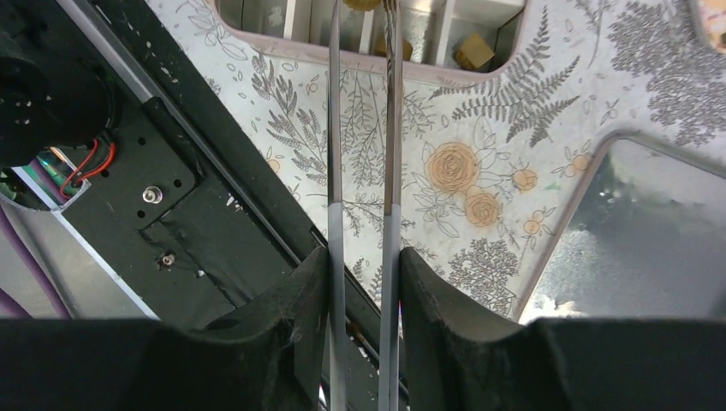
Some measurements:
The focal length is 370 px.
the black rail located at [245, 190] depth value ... 30.0 cm
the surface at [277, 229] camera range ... 30.3 cm
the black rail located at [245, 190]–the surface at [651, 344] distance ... 29.6 cm
